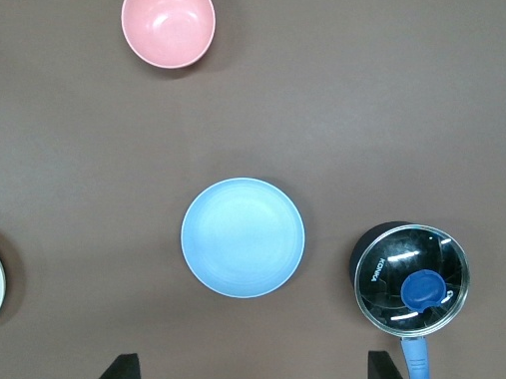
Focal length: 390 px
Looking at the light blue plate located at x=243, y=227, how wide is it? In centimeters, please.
~19.8 cm.

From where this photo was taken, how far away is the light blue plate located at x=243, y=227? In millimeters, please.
~645 mm.

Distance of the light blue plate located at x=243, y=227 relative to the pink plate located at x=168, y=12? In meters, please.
~0.360 m.

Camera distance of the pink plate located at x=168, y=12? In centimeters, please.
~60.1 cm.

